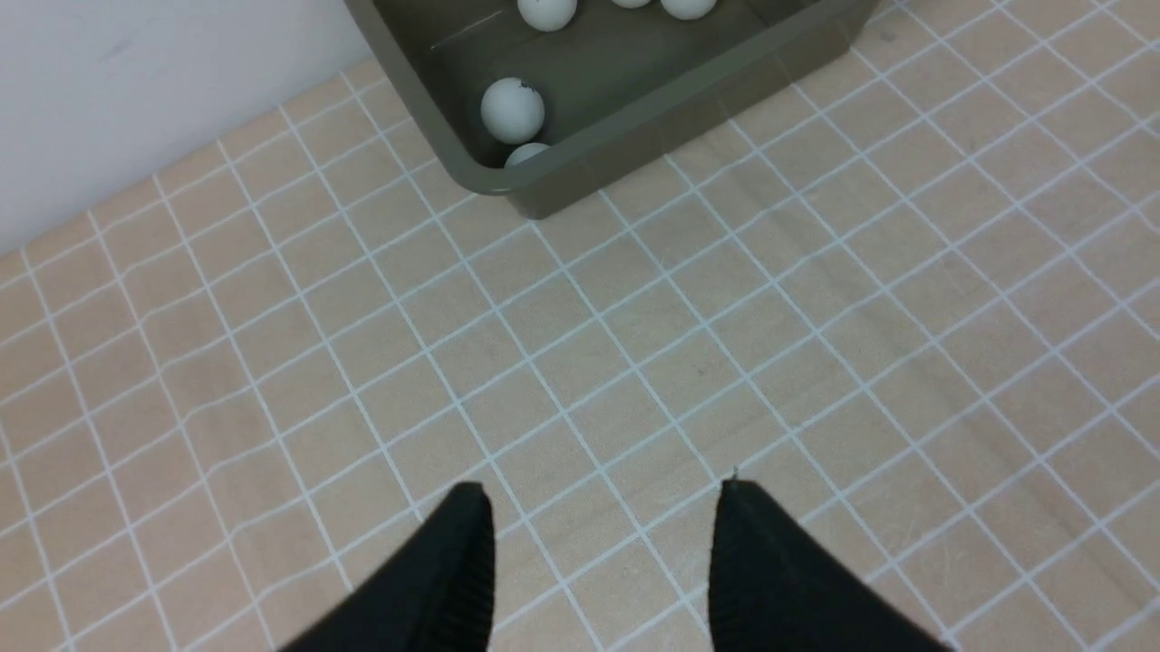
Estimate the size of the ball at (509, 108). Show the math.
Real span: about 4.0 cm
Endpoints: (488, 87), (535, 134)
Span in pixels = sqrt((535 - 488)^2 + (134 - 87)^2) = 66 px
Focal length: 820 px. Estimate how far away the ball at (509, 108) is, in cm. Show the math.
Distance = focal length * real span / span in pixels = 820 * 4.0 / 66 = 49.7 cm
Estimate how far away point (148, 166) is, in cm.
56.2
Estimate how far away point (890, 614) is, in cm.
8.0
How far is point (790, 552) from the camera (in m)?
0.092
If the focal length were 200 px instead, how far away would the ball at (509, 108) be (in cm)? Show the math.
Distance = focal length * real span / span in pixels = 200 * 4.0 / 66 = 12.1 cm
